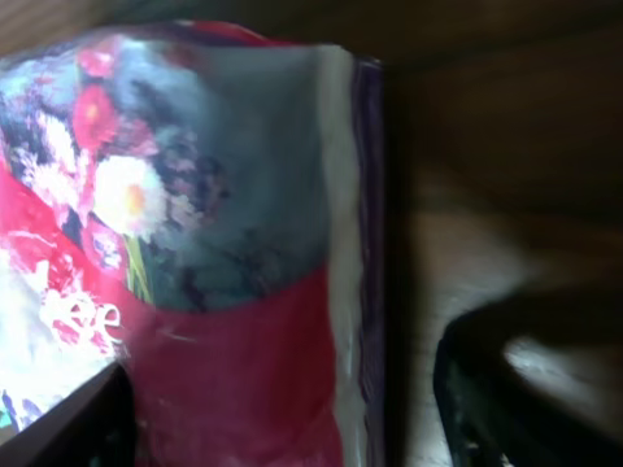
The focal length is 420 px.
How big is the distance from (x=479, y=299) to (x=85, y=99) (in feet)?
0.28

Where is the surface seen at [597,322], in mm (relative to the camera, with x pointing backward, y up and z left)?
(-80, -16, -51)

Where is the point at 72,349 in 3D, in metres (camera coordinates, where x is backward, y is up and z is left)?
(-0.081, -0.024, 0.049)

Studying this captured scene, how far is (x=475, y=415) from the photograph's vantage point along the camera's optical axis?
2.92 inches

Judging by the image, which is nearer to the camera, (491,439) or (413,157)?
(491,439)

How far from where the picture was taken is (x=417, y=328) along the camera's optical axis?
0.10 meters

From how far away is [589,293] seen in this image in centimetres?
7.9

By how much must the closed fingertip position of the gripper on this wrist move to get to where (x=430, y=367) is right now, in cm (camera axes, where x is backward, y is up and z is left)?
(-0.5, 0.3, -3.5)

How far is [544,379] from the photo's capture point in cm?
8.7

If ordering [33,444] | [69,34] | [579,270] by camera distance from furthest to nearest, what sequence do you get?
[69,34] > [579,270] > [33,444]

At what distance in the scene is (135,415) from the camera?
8.1cm

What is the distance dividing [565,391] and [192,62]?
9.1cm

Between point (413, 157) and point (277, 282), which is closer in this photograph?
point (277, 282)

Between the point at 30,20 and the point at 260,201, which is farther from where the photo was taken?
the point at 30,20

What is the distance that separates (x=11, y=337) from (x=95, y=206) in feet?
0.17

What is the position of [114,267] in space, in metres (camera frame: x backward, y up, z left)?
(-0.070, -0.006, 0.034)

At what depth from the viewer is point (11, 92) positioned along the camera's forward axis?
0.08 metres

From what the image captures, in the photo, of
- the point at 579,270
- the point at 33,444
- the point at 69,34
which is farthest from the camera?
the point at 69,34

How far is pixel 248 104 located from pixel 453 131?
1.74 inches

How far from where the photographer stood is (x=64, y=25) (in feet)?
0.51

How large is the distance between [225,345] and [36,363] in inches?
2.17

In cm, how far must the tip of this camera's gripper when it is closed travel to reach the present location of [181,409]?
2.8

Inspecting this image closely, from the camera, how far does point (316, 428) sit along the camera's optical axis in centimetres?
7.5

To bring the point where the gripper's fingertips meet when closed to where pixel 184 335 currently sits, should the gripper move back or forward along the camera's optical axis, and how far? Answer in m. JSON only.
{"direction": "back", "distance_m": 0.027}

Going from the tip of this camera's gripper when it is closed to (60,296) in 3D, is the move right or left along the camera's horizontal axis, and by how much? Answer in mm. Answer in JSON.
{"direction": "left", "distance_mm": 42}

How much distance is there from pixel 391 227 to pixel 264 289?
41 mm

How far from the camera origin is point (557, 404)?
3.41 inches
